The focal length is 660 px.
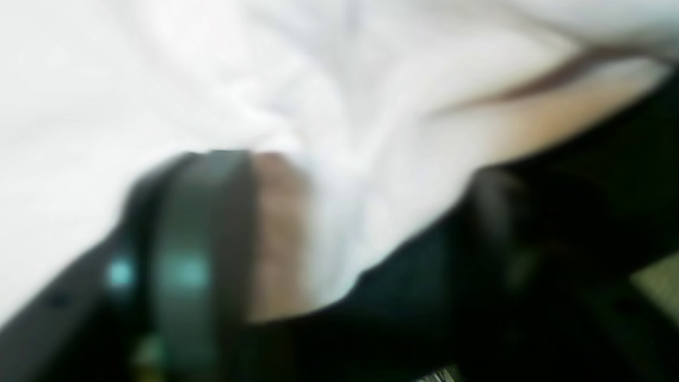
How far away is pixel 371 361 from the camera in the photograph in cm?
12.9

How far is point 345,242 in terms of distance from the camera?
0.109 meters

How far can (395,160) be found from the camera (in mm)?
104

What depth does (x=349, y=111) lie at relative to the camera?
0.106 meters

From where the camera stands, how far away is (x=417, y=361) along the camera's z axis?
127mm

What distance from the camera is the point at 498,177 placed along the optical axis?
99 mm

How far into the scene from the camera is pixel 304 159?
108mm

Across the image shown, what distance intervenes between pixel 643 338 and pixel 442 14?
5.4cm

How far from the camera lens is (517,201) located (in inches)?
3.74

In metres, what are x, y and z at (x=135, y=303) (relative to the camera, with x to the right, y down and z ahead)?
(-0.026, 0.015, 0.084)

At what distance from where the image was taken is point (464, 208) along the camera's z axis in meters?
0.102

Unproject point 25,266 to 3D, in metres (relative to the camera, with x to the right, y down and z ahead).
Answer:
(-0.067, 0.017, 0.140)

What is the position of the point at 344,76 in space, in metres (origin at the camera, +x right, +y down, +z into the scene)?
(0.001, -0.018, 0.105)

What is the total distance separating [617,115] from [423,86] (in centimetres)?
2.9
